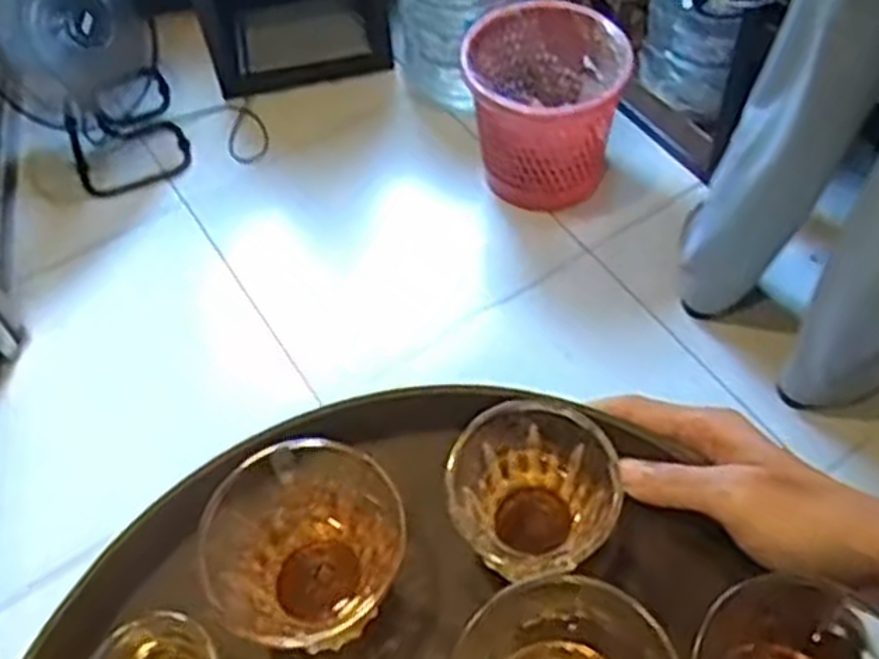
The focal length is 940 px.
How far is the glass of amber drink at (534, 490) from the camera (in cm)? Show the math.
Opposite edges: (530, 399), (530, 580)
True span ≈ 7.6 cm
Span in pixels = 580 - 399 = 181 px
Distance = focal length * true span / span in pixels = 940 * 7.6 / 181 = 39.5 cm
